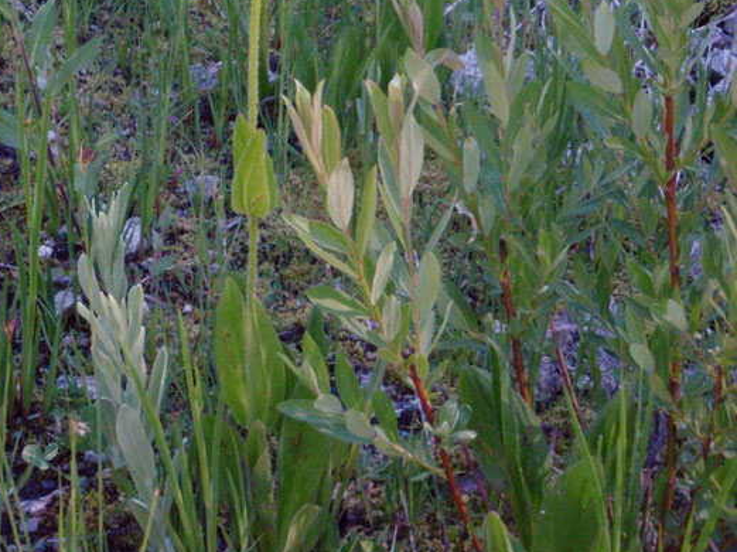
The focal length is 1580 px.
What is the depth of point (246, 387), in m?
0.64
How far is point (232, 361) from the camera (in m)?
0.64
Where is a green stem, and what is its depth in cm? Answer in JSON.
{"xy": [255, 36], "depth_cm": 65.0}
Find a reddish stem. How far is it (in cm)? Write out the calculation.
Position in the image: (674, 280)
Endpoints: (661, 535), (669, 94)
Apparent size = √((669 − 661)² + (535 − 94)²) = 441 px
Actual size ≈ 17.8 cm
Depth = focal length × actual size / apparent size = 1580 × 17.8 / 441 = 63.8 cm
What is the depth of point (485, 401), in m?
0.64
